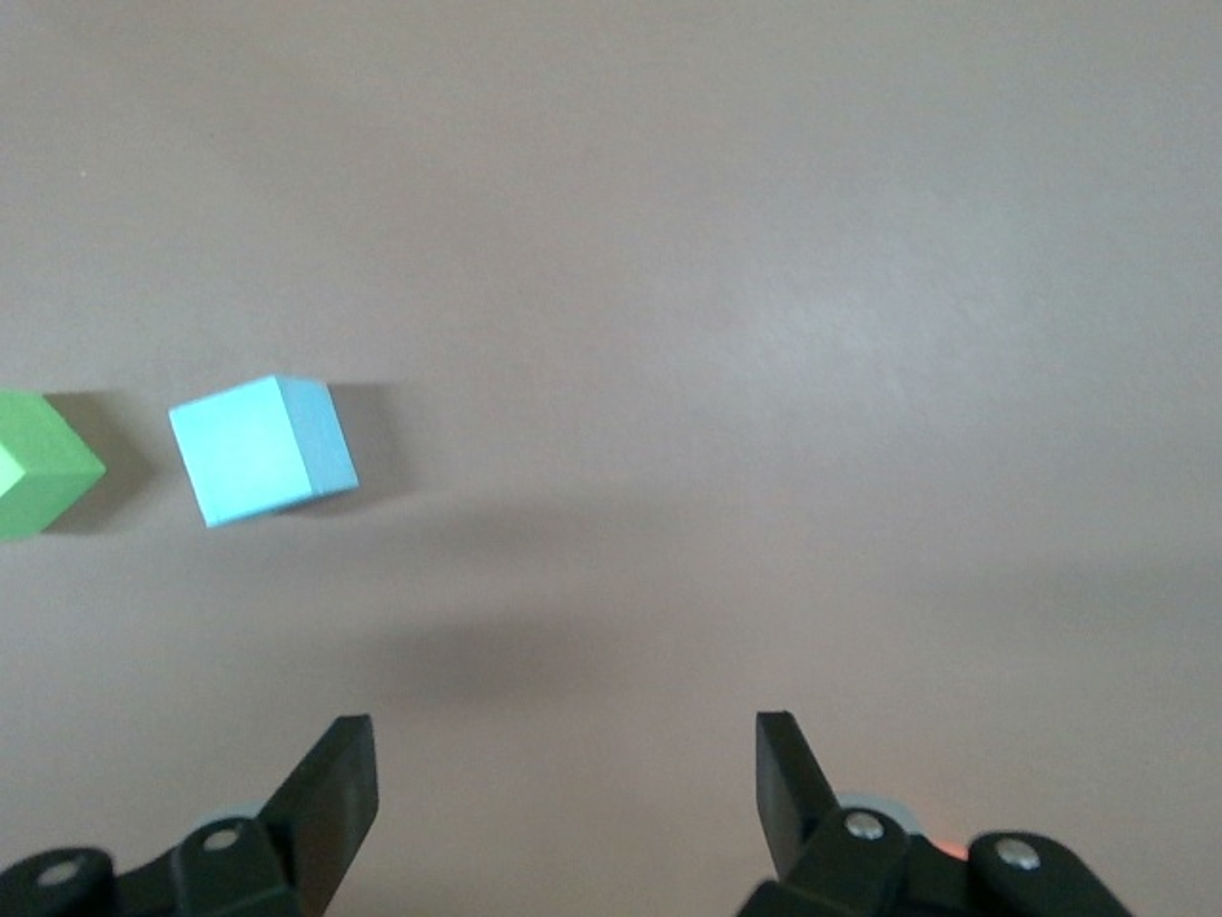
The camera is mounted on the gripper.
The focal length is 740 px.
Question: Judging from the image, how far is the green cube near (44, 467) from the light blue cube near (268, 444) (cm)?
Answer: ~13.3 cm

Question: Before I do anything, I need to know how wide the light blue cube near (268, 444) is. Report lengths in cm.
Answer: ~7.7 cm

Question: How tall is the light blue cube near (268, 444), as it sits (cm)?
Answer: ~5.8 cm

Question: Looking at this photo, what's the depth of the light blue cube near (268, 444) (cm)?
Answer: ~35.8 cm

